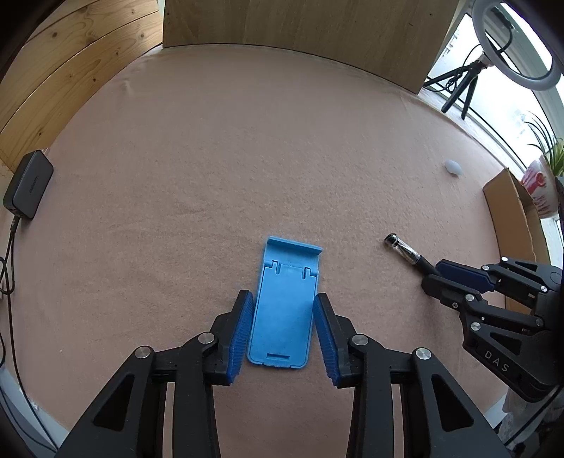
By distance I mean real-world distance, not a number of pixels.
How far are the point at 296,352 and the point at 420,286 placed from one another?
115 millimetres

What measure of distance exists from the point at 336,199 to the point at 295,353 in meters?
0.116

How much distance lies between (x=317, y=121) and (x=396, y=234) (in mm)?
139

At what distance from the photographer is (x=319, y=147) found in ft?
0.609

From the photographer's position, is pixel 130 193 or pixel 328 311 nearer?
pixel 328 311

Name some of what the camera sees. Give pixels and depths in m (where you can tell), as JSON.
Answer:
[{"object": "black power adapter", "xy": [28, 188]}, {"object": "pink felt table", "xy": [246, 158], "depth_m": 0.166}, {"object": "blue plastic phone stand", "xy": [283, 302], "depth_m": 0.120}, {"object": "pen", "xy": [409, 252], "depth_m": 0.152}, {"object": "ring light tripod", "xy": [465, 84]}]

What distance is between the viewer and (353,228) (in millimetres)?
159

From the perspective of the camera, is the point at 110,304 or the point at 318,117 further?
the point at 318,117

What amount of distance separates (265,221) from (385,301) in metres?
0.104

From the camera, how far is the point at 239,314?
91 millimetres

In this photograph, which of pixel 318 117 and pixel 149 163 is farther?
pixel 318 117

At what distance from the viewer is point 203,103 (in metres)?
0.187

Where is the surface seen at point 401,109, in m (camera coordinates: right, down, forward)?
(0.190, -0.210, 0.264)

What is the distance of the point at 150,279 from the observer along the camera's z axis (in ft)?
0.391

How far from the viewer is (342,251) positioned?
0.493ft

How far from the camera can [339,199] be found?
0.166 m

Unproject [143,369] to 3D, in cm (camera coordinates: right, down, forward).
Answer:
(-4.7, 4.3, 5.2)

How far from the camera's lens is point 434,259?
0.164 m
